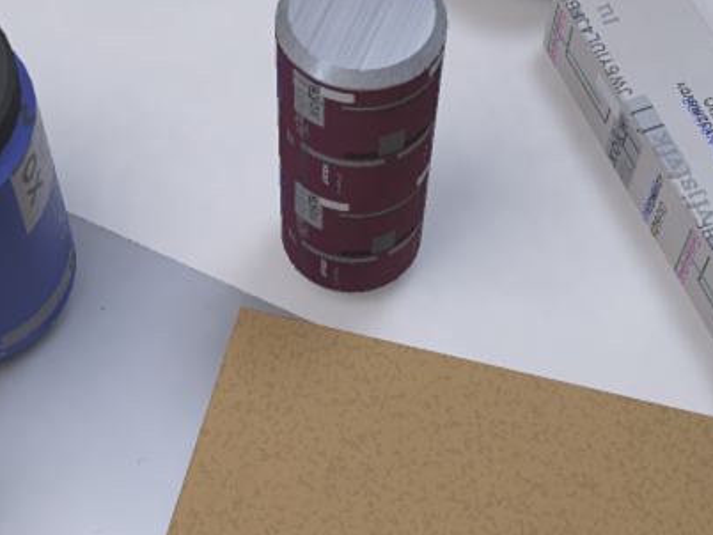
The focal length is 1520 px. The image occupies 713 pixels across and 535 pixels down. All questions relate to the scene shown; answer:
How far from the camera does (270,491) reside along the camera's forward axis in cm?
50.0

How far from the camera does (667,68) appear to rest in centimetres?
57.9

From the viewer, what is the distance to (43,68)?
0.618 m

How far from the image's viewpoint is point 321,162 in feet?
1.621

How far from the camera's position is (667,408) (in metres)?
0.519

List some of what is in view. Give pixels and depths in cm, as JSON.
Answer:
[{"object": "can", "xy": [357, 117], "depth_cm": 46.8}]
